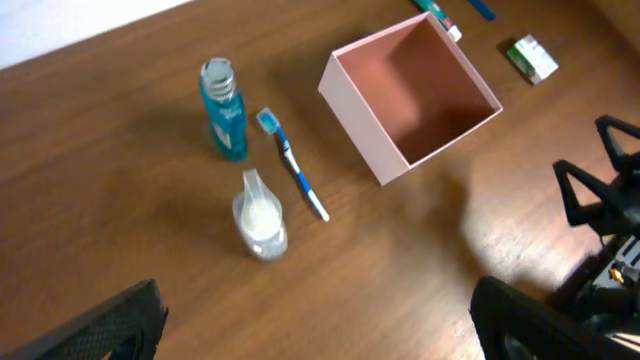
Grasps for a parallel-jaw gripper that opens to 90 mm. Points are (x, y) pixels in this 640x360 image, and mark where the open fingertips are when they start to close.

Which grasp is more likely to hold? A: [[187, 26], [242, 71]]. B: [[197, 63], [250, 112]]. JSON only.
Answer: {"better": "B", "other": "slips"}

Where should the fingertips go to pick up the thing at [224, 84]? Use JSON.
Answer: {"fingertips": [[203, 111], [245, 80]]}

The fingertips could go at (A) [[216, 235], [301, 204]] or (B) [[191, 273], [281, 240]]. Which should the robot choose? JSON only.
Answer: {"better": "A", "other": "slips"}

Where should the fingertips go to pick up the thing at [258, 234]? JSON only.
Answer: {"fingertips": [[230, 232], [289, 204]]}

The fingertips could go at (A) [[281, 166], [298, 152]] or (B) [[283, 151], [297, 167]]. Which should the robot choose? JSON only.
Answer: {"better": "A", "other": "too_narrow"}

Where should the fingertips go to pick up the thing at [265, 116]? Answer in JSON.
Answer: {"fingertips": [[283, 169], [301, 159]]}

